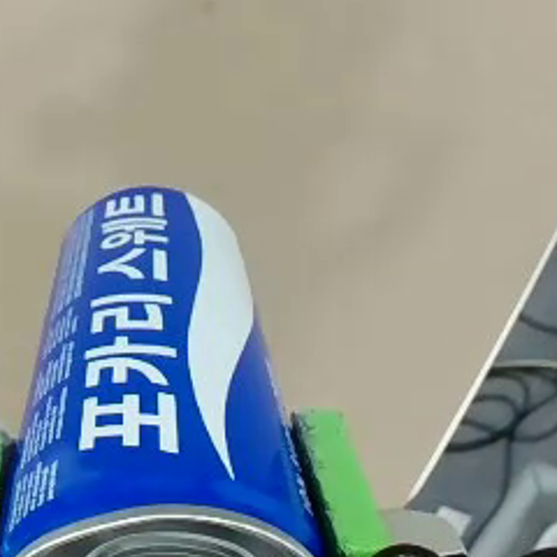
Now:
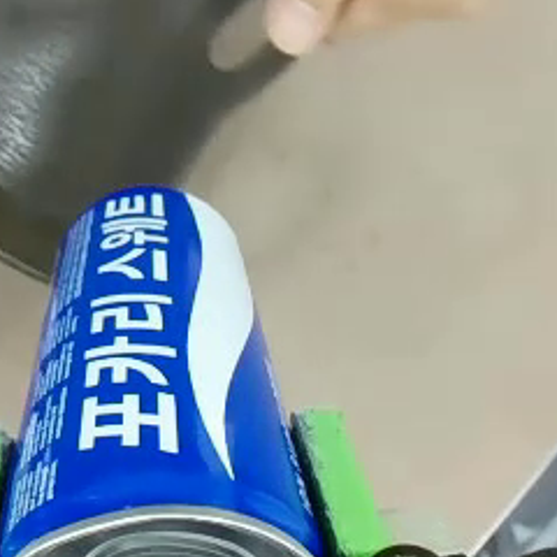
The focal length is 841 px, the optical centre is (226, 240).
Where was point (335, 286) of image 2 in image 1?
[198, 43]
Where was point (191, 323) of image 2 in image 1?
moved
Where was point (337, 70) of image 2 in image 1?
out of view
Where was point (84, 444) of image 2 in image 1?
on the gripper
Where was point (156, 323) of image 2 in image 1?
moved
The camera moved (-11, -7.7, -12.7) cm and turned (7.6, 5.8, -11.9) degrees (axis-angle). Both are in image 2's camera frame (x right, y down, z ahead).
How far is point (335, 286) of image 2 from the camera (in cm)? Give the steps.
Match in image 1: (198, 43)
Lens distortion: small
With the camera's turn undone = (198, 43) rotated by (-7.6, -5.8, 11.9) degrees = (144, 146)
Shift in x = 144 − 335 = -191 px
Pixels from centre = 144 − 226 = -82 px
Depth = (focal length × move right − pixels from centre × move ahead) / shift = (841 × (-11) − (-82) × (-12.7)) / (-191) = (-9251 − 1041.4) / (-191) = -10292.4 / (-191) = 53.9 cm
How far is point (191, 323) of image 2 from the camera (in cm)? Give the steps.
Match in image 1: it moved, so can't triangulate
Estimated depth ≈ 14.4 cm
